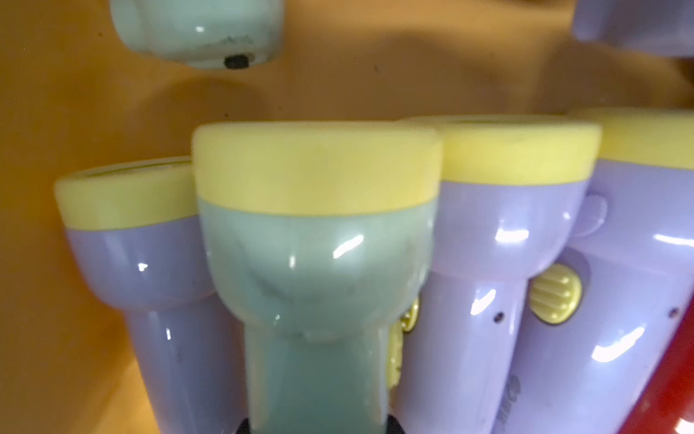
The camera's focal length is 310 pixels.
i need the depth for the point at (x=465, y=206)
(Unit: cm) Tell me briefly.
6.6 cm from the camera.
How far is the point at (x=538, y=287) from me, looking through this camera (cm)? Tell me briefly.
About 9.3 cm from the camera.
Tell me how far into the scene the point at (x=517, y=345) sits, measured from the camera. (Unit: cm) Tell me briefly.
Close to 9.9 cm.
